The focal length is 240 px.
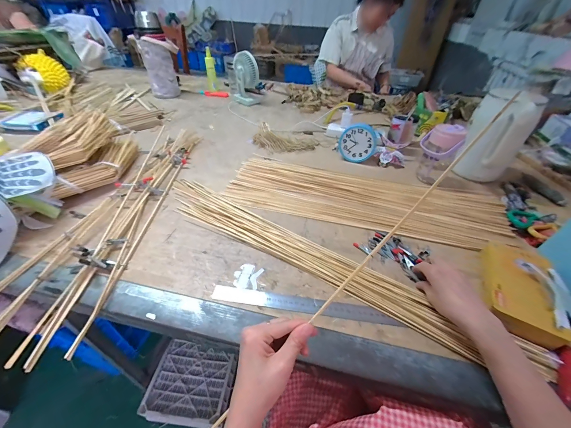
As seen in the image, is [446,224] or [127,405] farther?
[127,405]

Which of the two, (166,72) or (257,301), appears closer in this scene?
(257,301)

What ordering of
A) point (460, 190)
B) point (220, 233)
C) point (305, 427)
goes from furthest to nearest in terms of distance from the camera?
point (460, 190) → point (220, 233) → point (305, 427)

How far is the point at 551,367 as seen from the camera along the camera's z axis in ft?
1.183

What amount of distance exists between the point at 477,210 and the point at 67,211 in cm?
102.0

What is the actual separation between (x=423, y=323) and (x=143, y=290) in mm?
487

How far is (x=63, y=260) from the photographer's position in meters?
0.476

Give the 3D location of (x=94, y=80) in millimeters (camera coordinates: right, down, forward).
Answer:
(-1119, -783, 1422)

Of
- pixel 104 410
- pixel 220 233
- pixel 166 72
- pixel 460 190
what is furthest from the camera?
pixel 166 72

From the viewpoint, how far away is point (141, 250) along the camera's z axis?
507 mm

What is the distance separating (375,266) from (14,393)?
123.3 centimetres

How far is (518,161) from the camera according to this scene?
0.856m

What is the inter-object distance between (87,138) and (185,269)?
1.585 feet

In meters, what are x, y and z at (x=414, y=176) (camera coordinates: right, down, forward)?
(0.400, -0.117, 0.750)

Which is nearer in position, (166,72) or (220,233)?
(220,233)

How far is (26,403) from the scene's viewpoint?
822 mm

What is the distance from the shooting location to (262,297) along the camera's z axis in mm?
436

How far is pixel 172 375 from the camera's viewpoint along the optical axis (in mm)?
848

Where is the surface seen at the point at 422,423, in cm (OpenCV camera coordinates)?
(19.0, 29.1, 33.4)

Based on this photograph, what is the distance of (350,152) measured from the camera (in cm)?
81.2

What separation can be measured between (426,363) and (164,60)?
147.9cm

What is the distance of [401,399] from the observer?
0.363 metres

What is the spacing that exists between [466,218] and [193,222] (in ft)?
2.203
